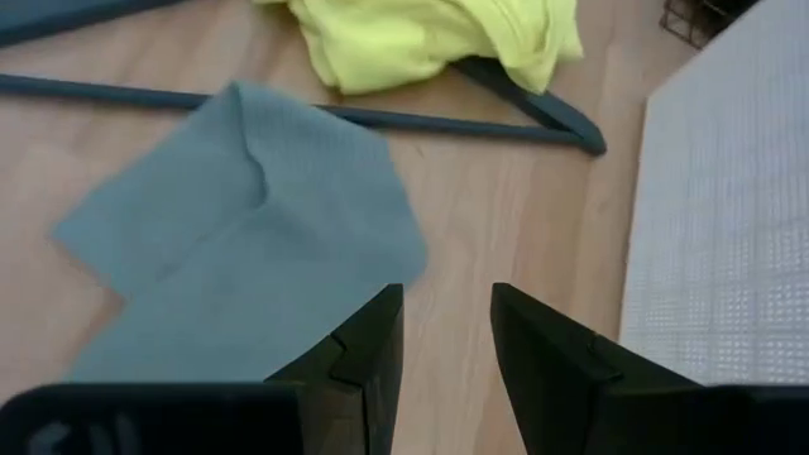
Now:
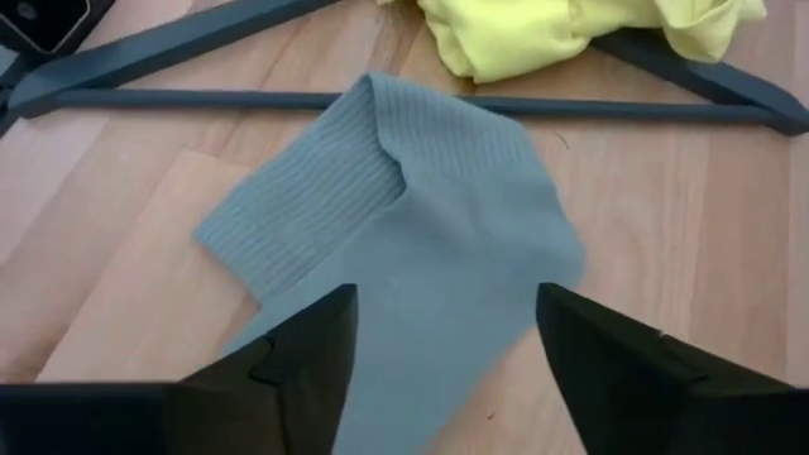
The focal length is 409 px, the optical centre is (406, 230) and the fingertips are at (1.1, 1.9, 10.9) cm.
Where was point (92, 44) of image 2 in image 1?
out of view
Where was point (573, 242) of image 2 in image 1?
[419, 241]
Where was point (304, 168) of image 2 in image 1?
[168, 169]
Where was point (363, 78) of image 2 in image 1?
[231, 87]
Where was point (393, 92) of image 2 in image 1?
[261, 104]
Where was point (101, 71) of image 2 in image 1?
out of view
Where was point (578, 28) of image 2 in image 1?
[434, 53]
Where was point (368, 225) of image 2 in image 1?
[233, 226]
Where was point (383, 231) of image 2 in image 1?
[246, 232]
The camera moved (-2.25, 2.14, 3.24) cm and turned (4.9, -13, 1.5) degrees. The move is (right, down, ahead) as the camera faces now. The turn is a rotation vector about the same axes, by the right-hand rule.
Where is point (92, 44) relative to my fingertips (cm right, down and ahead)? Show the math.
In image 1: out of view, so can't triangulate
Estimated depth ≈ 23.6 cm
Right of the camera ≈ -18.4 cm
Down from the camera ≈ -10.9 cm
Offset = (right, down, depth) − fingertips = (-18.4, -10.9, 23.6) − (1.1, 1.9, 10.9) = (-19.5, -12.8, 12.7) cm
Between the fingers? no
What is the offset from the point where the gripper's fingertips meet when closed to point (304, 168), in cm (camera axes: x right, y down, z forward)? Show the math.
In image 1: (168, 169)
Lens distortion: small
Corrected for the turn = (168, 169) rotated by (-4.9, 13, -1.5) degrees = (280, 213)
Parallax in y = 213 − 168 = 45 px
Pixels from centre = 213 − 230 = -17 px
Depth = (focal length × move down − pixels from centre × move ahead) ÷ parallax = (409 × 2.14 − (-17) × 3.24) ÷ 45 = (875.26 − (-55.08)) ÷ 45 = 930.34 ÷ 45 = 20.7 cm
Right of the camera = (x − centre x) × depth ÷ focal length = (304 − 406) × 20.7 ÷ 409 = -5.2 cm
Down from the camera = (y − centre y) × depth ÷ focal length = (168 − 230) × 20.7 ÷ 409 = -3.1 cm
Offset = (right, down, depth) − fingertips = (-5.2, -3.1, 20.7) − (1.1, 1.9, 10.9) = (-6.3, -5.0, 9.8) cm
Between the fingers? no
